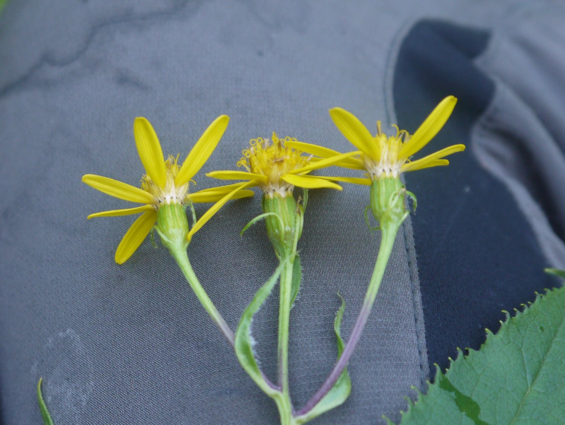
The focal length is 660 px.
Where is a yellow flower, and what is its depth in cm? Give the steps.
Pixel: (387, 146)
Edges: (289, 145), (463, 145)
Size in pixels = 463 - 289 = 174 px
Actual size ≈ 2.8 cm
Distance = focal length · actual size / size in pixels = 660 · 2.8 / 174 = 10.6 cm
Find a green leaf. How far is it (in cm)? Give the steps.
Pixel: (247, 338)
Edges: (255, 382), (281, 261)
Size in pixels = √((281 - 255)² + (382 - 261)²) = 124 px
Actual size ≈ 1.7 cm
Distance = focal length · actual size / size in pixels = 660 · 1.7 / 124 = 9.0 cm
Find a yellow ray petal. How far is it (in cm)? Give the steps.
Pixel: (323, 152)
Edges: (285, 141), (362, 165)
Size in pixels = √((362 - 285)² + (165 - 141)²) = 81 px
Actual size ≈ 1.3 cm
Distance = focal length · actual size / size in pixels = 660 · 1.3 / 81 = 10.6 cm
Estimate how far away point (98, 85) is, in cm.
14.1
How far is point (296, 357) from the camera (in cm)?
10.6
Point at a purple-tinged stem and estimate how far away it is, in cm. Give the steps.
Pixel: (360, 318)
Edges: (306, 413), (398, 224)
Size in pixels = √((398 - 306)² + (413 - 224)²) = 210 px
Actual size ≈ 3.1 cm
Distance = focal length · actual size / size in pixels = 660 · 3.1 / 210 = 9.7 cm
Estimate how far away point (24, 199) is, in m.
0.136
